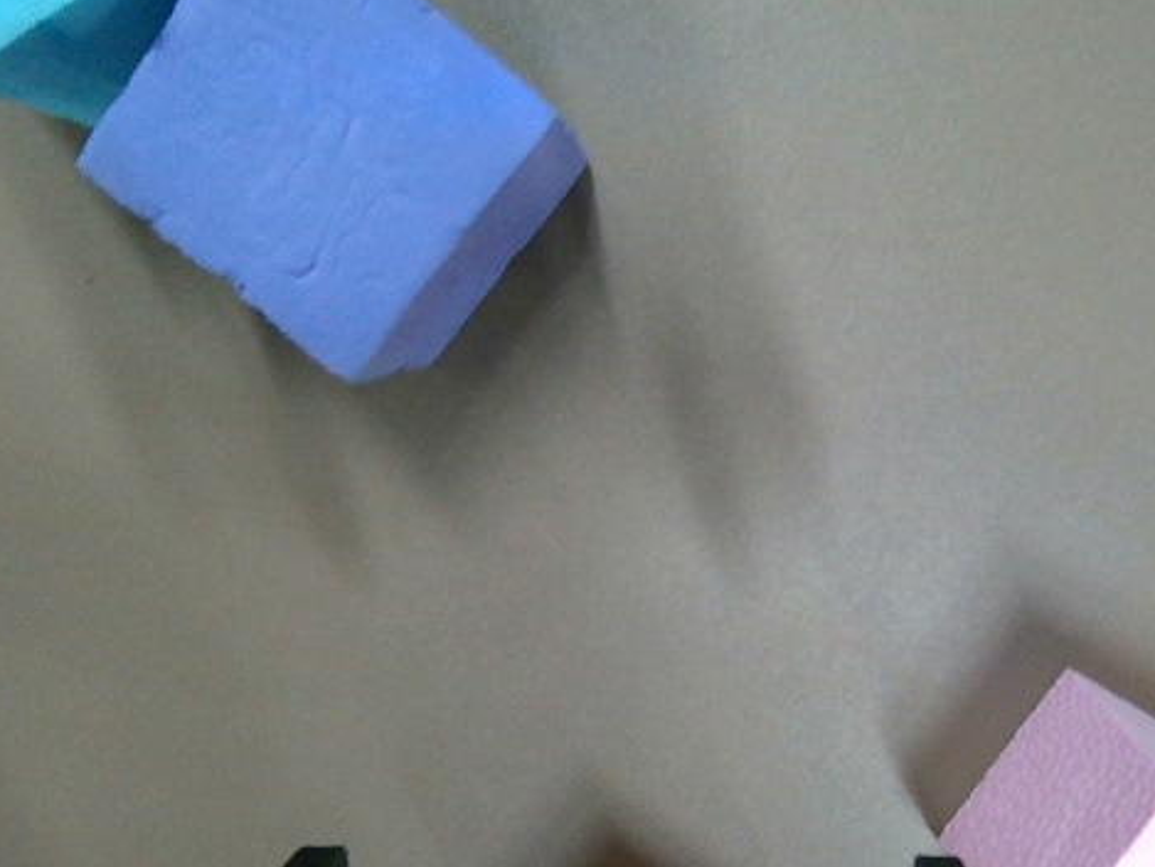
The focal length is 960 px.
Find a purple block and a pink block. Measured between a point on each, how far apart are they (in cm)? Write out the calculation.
Purple block: at (316, 136), depth ≈ 15.9 cm
Pink block: at (1136, 863), depth ≈ 19.1 cm
Offset across the image ≈ 20.2 cm
Depth offset = 19.1 - 15.9 = 3.2 cm
Total distance = sqrt(offset across the image^2 + depth offset^2) = sqrt(20.2^2 + 3.2^2) = 20.5 cm
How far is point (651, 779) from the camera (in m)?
0.254
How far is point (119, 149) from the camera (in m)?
0.160
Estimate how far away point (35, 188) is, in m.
0.217
